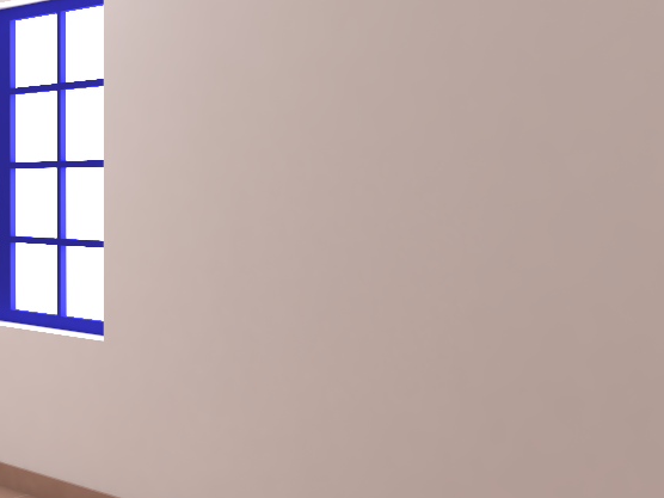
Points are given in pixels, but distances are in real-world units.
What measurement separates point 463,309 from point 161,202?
1388 mm

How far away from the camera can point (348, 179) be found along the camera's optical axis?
341 cm

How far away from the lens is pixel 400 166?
10.7 feet

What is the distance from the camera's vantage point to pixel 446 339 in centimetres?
319

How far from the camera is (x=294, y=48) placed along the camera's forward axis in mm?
3538

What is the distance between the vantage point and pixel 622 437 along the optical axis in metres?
2.84

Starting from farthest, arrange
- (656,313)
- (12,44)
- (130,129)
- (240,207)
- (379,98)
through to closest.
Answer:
1. (12,44)
2. (130,129)
3. (240,207)
4. (379,98)
5. (656,313)

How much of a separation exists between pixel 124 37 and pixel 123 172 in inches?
20.7

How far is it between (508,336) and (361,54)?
1009mm

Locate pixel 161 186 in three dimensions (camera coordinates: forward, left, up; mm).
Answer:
(3997, 643, 235)

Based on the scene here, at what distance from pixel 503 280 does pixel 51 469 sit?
2381mm

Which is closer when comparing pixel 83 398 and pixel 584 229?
pixel 584 229

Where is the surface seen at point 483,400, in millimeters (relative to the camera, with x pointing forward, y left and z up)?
(3114, -441, -442)

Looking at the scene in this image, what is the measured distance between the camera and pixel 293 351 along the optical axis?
11.8 feet

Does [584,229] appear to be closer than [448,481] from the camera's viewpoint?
Yes

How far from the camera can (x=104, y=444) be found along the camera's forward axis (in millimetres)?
4279

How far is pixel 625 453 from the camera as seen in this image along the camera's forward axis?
2.83m

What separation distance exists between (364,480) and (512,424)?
0.60m

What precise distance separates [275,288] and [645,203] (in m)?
1.36

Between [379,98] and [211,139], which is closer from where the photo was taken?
[379,98]

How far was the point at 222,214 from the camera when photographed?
3.79 meters

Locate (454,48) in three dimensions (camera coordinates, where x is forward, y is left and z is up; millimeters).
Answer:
(3126, -364, 596)

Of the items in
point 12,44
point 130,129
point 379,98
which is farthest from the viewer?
point 12,44
